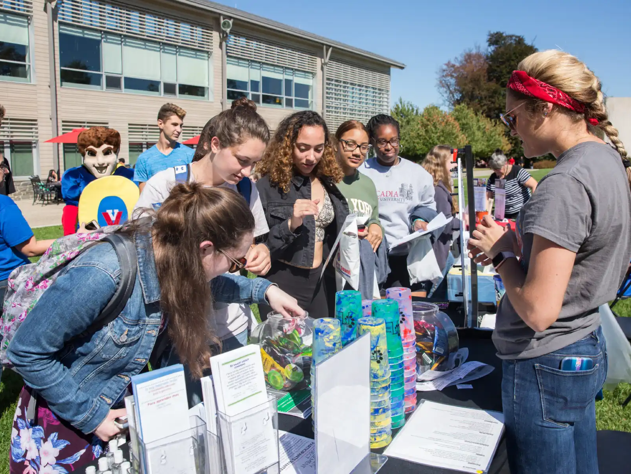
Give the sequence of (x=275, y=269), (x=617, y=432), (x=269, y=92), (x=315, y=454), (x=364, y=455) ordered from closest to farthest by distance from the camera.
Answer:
(x=315, y=454) → (x=364, y=455) → (x=617, y=432) → (x=275, y=269) → (x=269, y=92)

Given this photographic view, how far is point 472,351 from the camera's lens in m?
2.15

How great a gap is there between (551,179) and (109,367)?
1.38 m

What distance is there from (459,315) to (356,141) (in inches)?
51.5

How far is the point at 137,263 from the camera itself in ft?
4.65

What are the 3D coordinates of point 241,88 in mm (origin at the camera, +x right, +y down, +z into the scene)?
(-3307, -6659, 22234)

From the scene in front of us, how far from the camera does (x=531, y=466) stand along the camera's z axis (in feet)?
4.67

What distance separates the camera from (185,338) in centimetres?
151

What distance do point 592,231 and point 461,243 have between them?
126 centimetres

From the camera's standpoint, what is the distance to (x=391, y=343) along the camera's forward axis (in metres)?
1.45

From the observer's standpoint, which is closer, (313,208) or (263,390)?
(263,390)

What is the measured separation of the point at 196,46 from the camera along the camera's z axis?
19953 mm

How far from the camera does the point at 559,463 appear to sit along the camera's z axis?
1.38 m

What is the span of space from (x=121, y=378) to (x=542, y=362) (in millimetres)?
1258

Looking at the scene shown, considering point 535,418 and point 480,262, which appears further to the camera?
point 480,262

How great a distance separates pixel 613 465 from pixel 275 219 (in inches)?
76.0

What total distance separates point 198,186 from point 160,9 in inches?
782

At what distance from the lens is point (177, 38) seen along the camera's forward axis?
19.2 meters

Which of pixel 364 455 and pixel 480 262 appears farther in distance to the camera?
pixel 480 262

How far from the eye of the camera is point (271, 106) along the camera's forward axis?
928 inches

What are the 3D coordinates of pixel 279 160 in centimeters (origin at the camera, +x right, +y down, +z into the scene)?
(-21, -44, 286)

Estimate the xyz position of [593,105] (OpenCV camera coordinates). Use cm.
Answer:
(82, -39, 145)

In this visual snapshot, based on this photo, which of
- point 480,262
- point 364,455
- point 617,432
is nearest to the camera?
point 364,455
